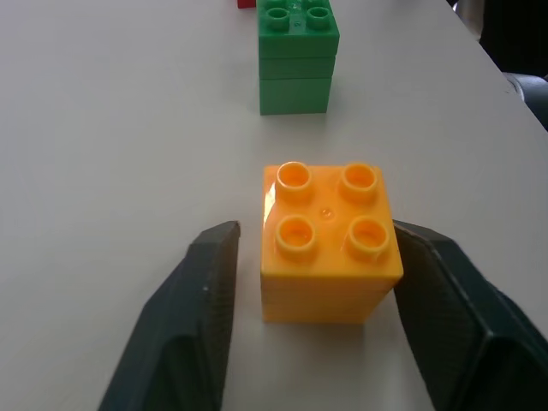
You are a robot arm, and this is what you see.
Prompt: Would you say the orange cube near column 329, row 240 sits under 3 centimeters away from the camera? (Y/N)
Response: N

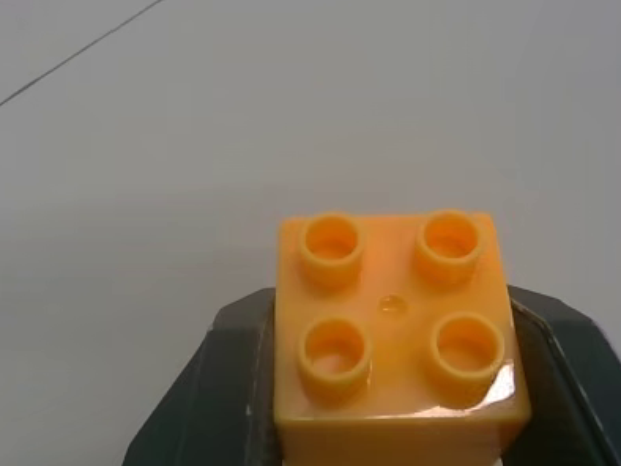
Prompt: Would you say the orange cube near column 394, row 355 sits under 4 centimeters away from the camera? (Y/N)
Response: N

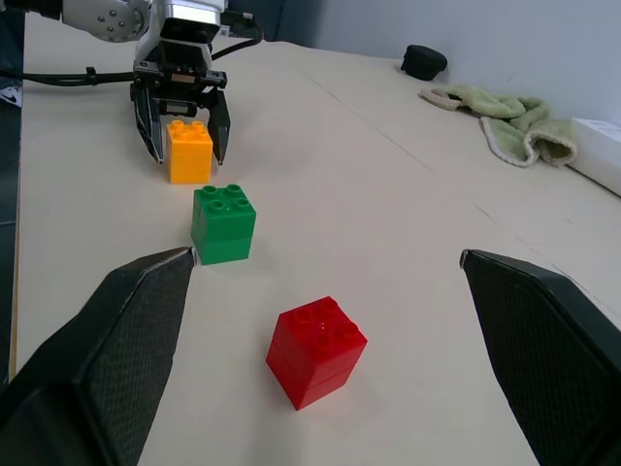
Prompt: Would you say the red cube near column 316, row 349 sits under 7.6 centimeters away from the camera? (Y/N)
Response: N

